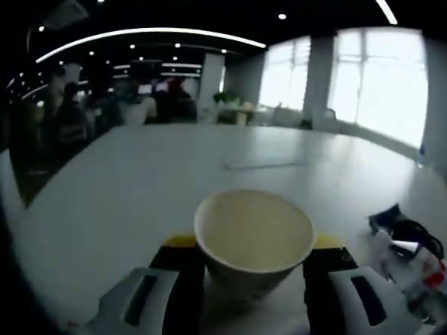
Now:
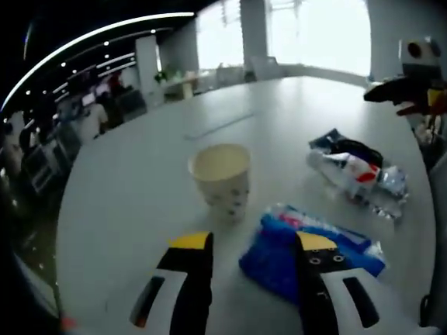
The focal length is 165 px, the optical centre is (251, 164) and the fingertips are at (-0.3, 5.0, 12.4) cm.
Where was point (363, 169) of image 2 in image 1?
[434, 268]
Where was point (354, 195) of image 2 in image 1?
[410, 299]
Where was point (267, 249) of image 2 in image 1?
out of view
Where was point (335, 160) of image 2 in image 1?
[402, 249]
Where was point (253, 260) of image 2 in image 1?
out of view
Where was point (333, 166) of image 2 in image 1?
[396, 254]
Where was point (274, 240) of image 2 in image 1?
out of view
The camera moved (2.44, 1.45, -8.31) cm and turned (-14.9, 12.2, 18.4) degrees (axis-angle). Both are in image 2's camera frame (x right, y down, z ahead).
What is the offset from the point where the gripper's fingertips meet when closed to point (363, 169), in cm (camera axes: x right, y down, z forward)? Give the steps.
In image 1: (434, 268)
Lens distortion: too large to triangulate
Depth by eye ~ 18.9 cm
Right of the camera ~ 15.3 cm
Down from the camera ~ 0.6 cm
Offset = (right, down, depth) - fingertips = (15.3, 0.6, 18.9) - (-0.3, 5.0, 12.4) = (15.6, -4.4, 6.5) cm
Would closing now pinch that exact spot? no
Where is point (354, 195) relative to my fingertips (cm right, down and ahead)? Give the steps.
In image 1: (410, 299)
Lens distortion: too large to triangulate
Depth by eye ~ 19.8 cm
Right of the camera ~ 14.5 cm
Down from the camera ~ 4.4 cm
Offset = (right, down, depth) - fingertips = (14.5, 4.4, 19.8) - (-0.3, 5.0, 12.4) = (14.8, -0.6, 7.4) cm
Would closing now pinch that exact spot? no
